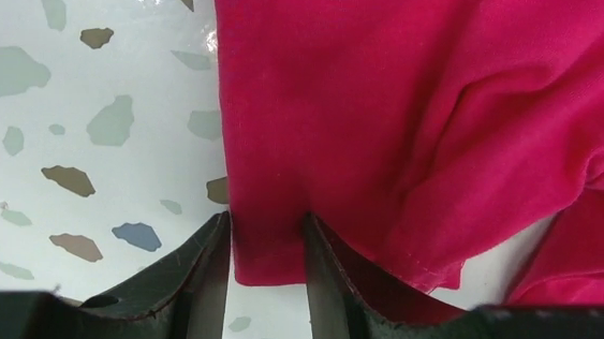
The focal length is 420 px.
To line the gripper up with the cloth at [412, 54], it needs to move 4cm to the right.
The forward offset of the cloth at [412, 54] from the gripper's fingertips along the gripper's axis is 2cm.
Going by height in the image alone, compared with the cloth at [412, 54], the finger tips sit lower.
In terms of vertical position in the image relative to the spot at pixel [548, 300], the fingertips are further up.
